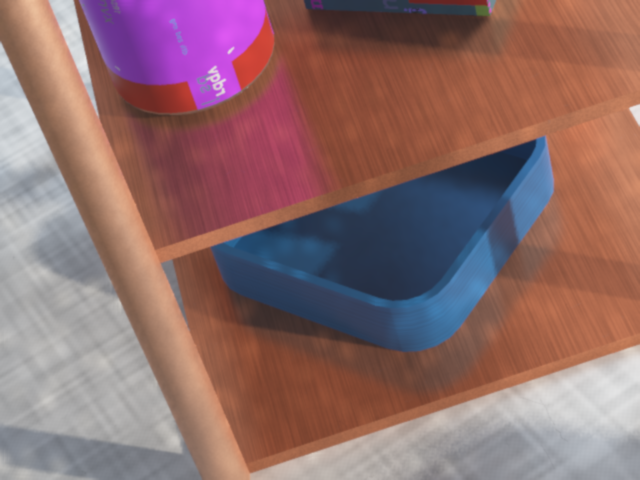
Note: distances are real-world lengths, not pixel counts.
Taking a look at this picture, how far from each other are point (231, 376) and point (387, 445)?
0.290 ft

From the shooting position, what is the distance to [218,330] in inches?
33.73

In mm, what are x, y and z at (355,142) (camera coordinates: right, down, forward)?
(15, -40, 710)

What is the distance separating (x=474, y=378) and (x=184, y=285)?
6.63 inches

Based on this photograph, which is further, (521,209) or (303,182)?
(521,209)

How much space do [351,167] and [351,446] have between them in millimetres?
159

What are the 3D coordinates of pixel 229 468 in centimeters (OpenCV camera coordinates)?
(-4.1, 10.3, 78.0)

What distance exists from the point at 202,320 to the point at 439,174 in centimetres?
14.4

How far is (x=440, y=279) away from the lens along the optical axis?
2.766 feet

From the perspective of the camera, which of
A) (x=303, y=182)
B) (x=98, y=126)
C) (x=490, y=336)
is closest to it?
(x=98, y=126)

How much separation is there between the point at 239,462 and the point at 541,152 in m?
0.213

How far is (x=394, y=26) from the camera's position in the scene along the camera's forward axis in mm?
756

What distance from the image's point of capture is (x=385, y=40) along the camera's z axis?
2.464ft

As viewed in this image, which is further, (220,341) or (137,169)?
(220,341)

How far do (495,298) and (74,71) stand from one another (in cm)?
28.6

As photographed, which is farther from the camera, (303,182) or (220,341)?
(220,341)

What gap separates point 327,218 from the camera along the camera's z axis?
0.889 meters

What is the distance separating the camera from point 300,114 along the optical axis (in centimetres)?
73.0

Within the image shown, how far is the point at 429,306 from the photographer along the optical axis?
0.800m

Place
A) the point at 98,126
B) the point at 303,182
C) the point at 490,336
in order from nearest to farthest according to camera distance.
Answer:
the point at 98,126 < the point at 303,182 < the point at 490,336

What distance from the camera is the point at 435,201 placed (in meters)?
0.880

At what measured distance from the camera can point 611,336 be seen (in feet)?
2.622

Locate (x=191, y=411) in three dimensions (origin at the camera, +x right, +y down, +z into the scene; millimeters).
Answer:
(-55, 74, 747)
